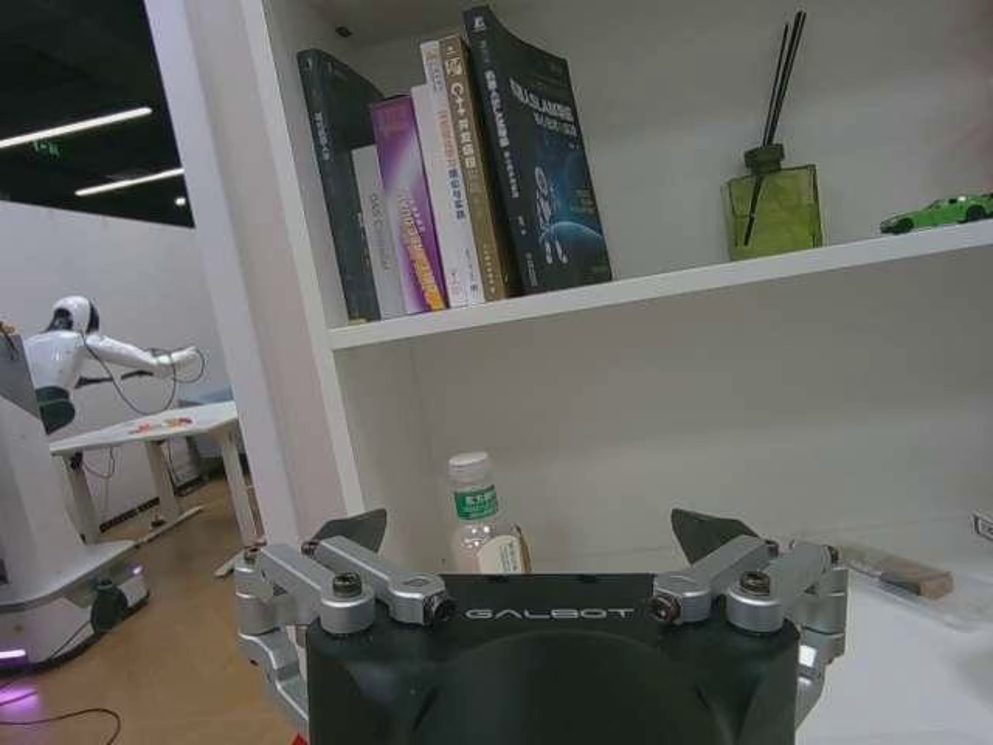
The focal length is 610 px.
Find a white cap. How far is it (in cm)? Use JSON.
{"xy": [467, 466], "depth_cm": 57.8}
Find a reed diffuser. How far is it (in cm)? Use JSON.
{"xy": [773, 202], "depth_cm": 66.8}
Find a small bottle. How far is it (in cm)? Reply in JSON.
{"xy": [487, 544], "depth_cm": 57.3}
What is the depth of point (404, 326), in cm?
52.8
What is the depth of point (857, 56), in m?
0.665
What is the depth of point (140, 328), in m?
4.655
